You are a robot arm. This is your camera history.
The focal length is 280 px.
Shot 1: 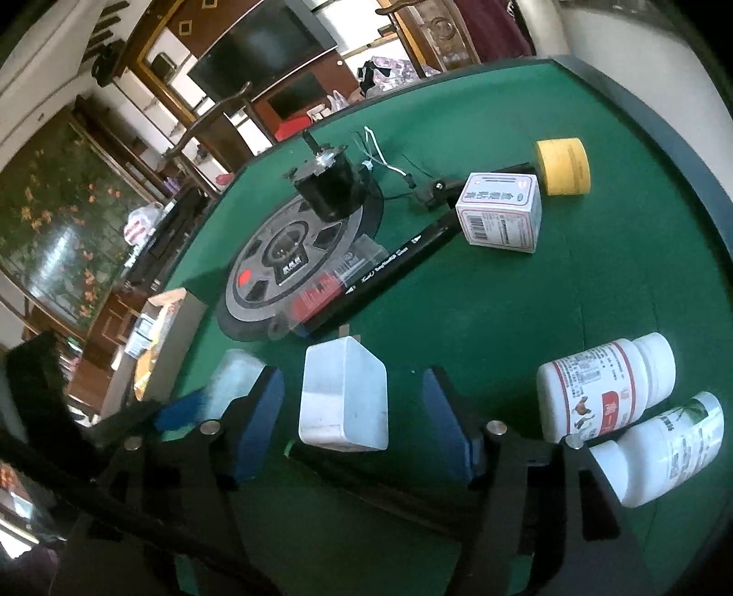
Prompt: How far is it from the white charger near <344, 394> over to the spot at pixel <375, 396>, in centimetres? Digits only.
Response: 2.7

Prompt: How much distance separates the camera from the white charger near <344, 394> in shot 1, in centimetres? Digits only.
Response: 11.2

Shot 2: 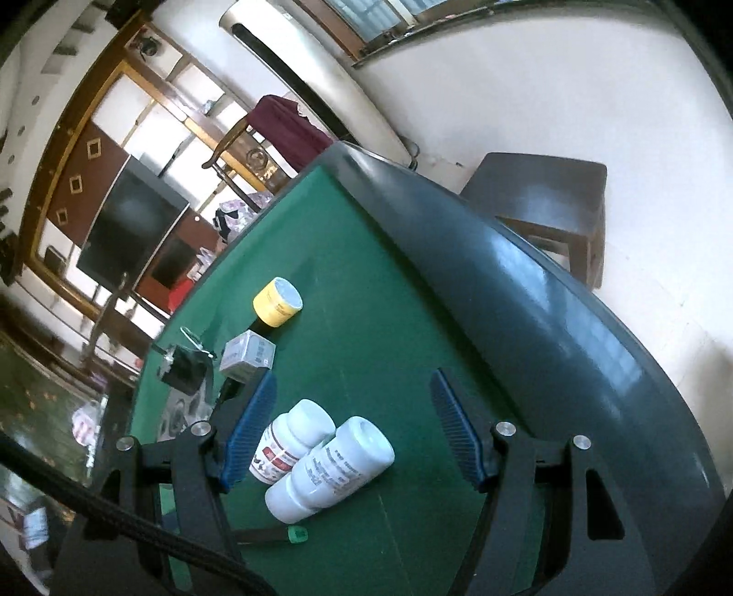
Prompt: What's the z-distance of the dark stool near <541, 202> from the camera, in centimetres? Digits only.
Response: 50.3

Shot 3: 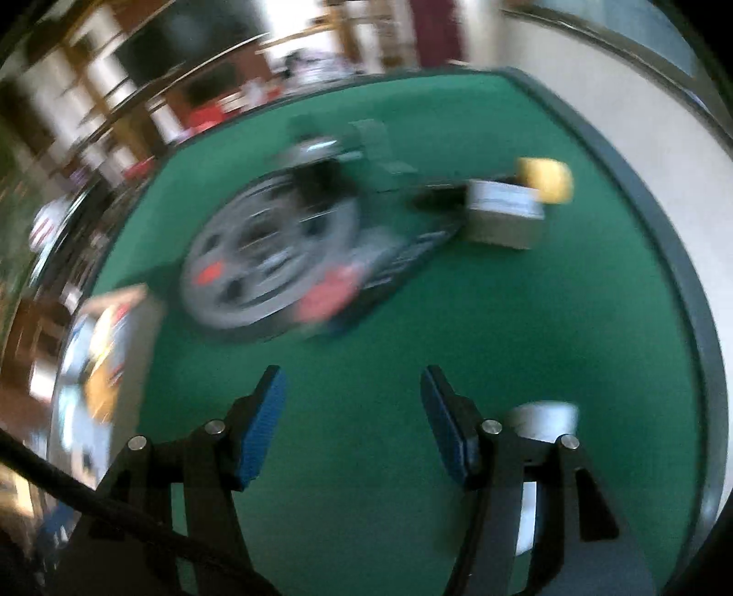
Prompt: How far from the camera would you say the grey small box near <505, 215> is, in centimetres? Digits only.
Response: 16.4

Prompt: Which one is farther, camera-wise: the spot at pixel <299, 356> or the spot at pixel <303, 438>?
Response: spot at pixel <299, 356>

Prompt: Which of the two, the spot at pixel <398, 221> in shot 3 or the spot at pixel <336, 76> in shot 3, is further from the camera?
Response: spot at pixel <336, 76> in shot 3

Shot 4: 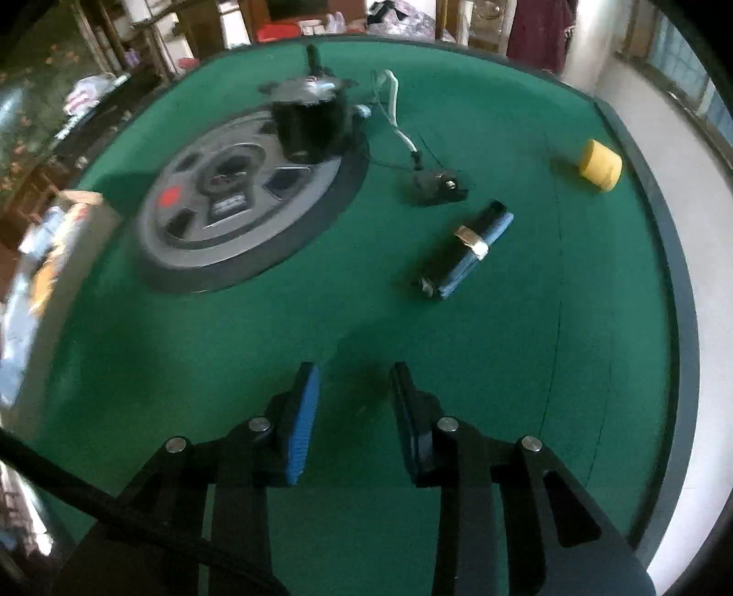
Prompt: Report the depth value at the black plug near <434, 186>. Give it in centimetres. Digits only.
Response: 16.6

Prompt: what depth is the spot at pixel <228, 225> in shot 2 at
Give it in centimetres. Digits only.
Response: 172.2

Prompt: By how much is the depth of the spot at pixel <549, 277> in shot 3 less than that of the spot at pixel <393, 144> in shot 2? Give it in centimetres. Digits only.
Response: 152.8

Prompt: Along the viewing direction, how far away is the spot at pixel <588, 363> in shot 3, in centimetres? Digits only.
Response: 13.1

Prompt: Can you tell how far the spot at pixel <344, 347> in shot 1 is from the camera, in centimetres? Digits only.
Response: 12.5

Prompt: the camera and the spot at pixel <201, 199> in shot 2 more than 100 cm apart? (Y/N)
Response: Y

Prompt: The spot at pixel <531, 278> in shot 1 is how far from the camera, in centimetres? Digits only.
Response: 13.6

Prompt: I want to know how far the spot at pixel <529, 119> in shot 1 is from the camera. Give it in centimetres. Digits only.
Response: 20.8

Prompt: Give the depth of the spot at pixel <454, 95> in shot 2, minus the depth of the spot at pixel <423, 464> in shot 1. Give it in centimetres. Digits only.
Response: 81.3

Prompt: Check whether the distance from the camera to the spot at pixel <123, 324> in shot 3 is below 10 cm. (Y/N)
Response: N

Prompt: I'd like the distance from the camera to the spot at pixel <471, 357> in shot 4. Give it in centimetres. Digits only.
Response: 13.0

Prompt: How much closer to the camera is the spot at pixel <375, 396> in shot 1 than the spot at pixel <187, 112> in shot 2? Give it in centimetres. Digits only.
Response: 124.3

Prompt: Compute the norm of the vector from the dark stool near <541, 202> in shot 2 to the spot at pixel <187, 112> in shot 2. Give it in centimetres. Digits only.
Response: 209.5

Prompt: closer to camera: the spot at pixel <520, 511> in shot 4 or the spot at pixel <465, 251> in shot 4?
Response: spot at pixel <520, 511> in shot 4

